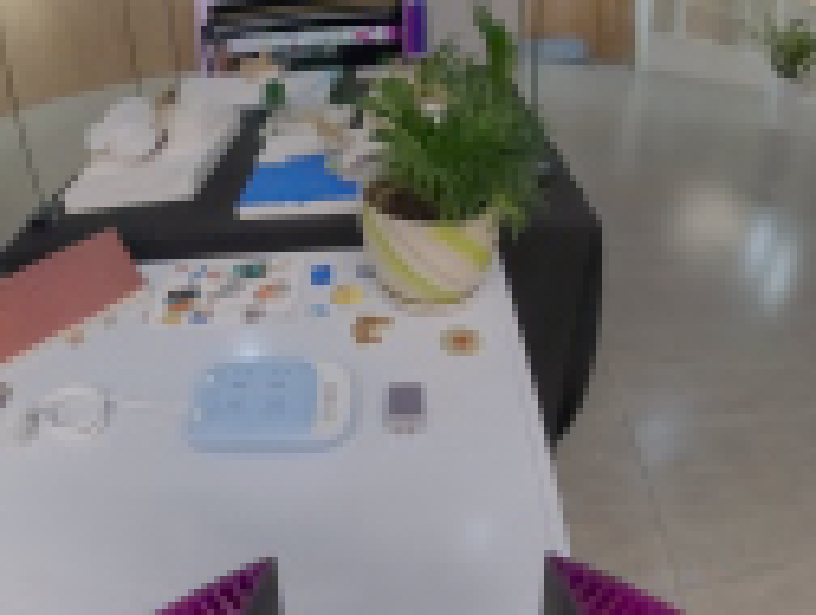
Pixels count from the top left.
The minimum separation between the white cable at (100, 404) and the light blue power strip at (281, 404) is 4.3in.
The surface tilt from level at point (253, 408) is 7°.
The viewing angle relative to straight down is 54°.
